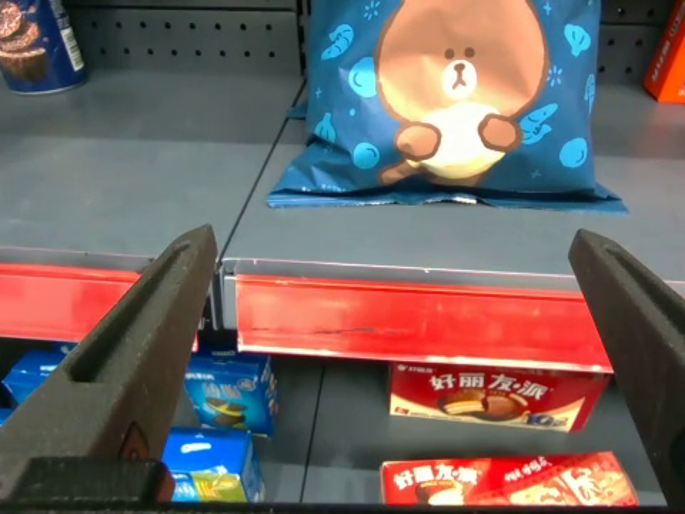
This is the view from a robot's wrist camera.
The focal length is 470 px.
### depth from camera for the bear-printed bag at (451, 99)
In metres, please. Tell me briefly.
Looks like 0.236 metres.

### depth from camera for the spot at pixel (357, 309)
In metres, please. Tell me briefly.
Looks like 0.235 metres.

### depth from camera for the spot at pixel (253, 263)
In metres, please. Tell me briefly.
Looks like 0.248 metres.

